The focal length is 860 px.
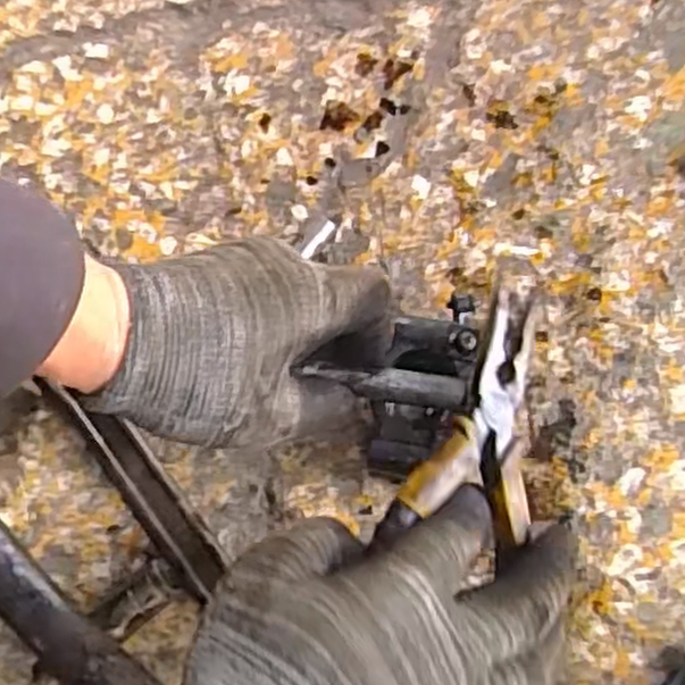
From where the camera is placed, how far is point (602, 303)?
0.454 meters

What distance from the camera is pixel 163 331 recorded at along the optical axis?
0.981 ft

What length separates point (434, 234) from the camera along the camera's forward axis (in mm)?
466

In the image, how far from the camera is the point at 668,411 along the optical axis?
1.449ft

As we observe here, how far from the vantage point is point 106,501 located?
44.8cm

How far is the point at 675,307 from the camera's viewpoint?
17.79 inches

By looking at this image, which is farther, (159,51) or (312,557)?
(159,51)

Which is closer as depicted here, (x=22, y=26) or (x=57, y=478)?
(x=57, y=478)

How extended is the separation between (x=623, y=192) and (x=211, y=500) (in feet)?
0.901

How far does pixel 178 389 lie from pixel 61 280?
0.056m

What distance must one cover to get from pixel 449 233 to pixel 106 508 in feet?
0.758

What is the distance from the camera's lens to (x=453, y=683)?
0.906 feet

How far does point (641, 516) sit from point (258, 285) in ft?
0.789

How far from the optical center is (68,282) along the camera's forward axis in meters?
0.275

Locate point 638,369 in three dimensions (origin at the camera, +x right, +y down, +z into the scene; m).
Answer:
(0.155, 0.014, 0.447)

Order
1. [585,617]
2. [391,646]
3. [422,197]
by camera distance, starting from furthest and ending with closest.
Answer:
[422,197]
[585,617]
[391,646]

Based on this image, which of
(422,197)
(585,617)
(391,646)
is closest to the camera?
(391,646)

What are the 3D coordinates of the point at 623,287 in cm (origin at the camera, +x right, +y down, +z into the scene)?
(15.0, -2.9, 45.5)

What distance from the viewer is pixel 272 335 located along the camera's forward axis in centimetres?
30.9

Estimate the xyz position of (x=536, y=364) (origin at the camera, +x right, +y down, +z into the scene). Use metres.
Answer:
(0.102, 0.011, 0.449)

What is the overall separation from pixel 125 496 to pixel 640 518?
0.260 m
